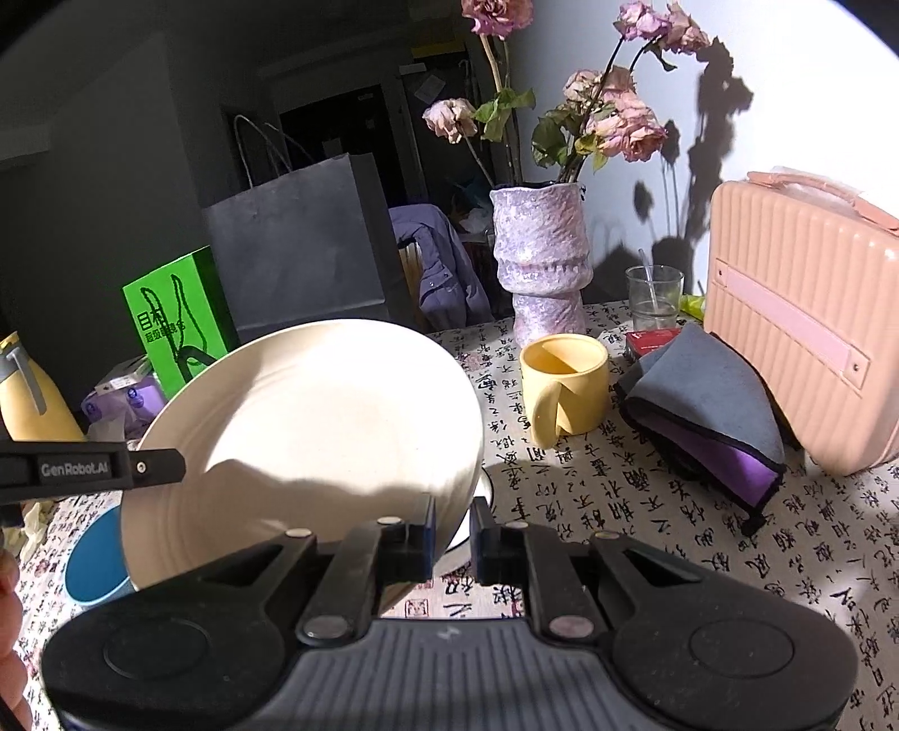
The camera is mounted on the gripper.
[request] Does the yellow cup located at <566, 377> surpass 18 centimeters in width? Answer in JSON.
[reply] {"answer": false}
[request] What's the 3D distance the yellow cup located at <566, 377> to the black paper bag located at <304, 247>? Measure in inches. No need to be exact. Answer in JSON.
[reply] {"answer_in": 15}
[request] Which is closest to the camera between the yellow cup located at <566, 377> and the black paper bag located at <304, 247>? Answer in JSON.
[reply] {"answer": "yellow cup"}
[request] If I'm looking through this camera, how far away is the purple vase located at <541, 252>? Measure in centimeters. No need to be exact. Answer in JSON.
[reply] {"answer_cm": 51}
